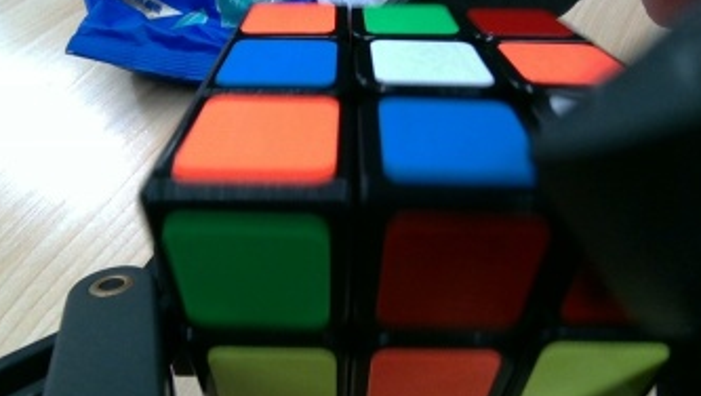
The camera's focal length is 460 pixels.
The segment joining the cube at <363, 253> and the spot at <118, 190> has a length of 18 cm.
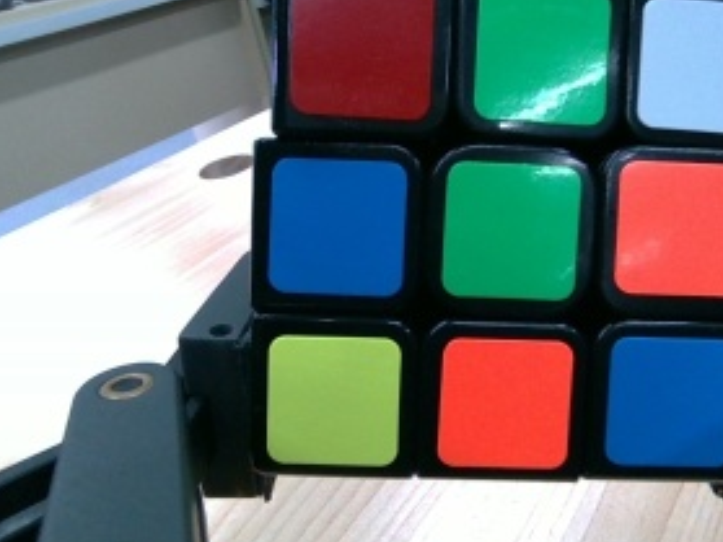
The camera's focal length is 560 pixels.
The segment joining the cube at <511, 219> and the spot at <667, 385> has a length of 3 cm.
